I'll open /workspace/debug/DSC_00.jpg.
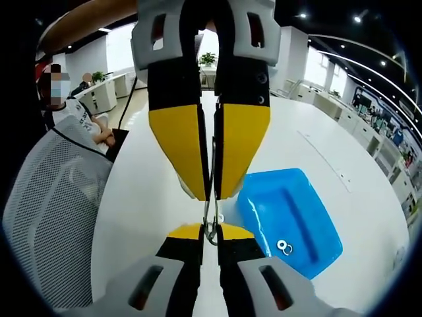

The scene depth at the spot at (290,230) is 178 mm.
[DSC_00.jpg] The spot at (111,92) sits 2441 mm from the camera.
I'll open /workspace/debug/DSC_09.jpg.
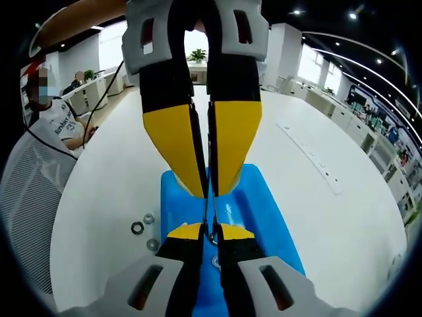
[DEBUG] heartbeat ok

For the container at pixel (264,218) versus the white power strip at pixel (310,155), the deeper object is the white power strip.
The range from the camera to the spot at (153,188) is 201 mm.
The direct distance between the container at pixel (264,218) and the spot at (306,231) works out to 94 mm.
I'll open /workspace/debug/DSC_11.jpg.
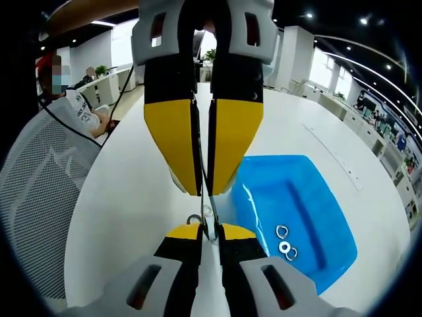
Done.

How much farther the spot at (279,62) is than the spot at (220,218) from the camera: 2870 mm.
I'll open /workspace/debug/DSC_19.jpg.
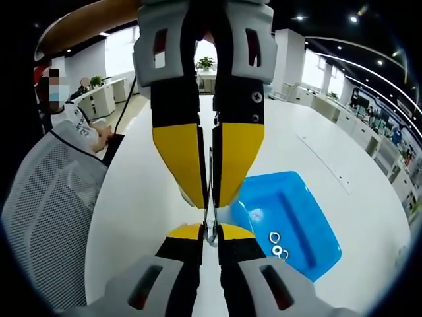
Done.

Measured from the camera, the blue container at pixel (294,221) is 187 mm away.
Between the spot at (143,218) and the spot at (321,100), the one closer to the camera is the spot at (143,218).
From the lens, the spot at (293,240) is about 163 mm away.
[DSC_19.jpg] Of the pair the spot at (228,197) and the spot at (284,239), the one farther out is the spot at (284,239).
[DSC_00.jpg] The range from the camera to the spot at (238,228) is 92 mm.
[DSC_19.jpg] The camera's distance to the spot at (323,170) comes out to 295 mm.
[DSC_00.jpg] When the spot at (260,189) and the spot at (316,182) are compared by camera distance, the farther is the spot at (316,182).
